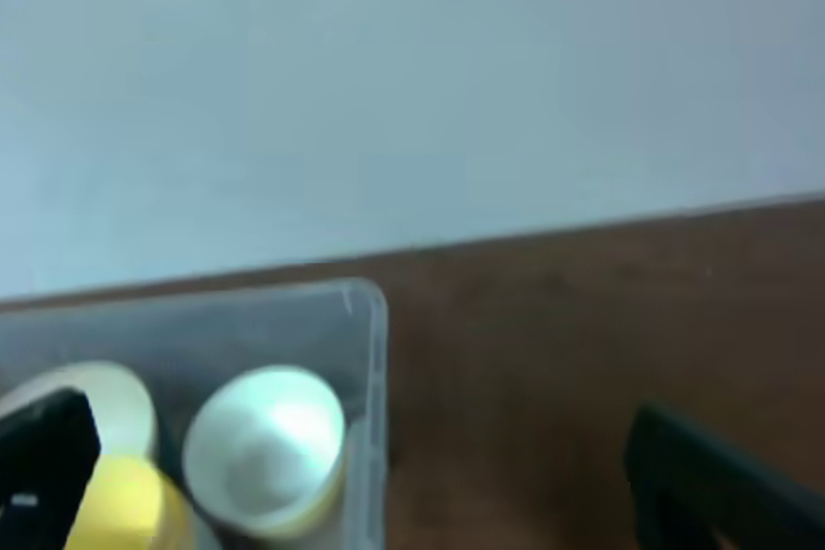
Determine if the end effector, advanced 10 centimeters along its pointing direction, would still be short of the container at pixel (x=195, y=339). Yes
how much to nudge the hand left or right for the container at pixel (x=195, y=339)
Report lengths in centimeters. 12.7 centimeters to the left
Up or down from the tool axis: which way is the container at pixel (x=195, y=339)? Down
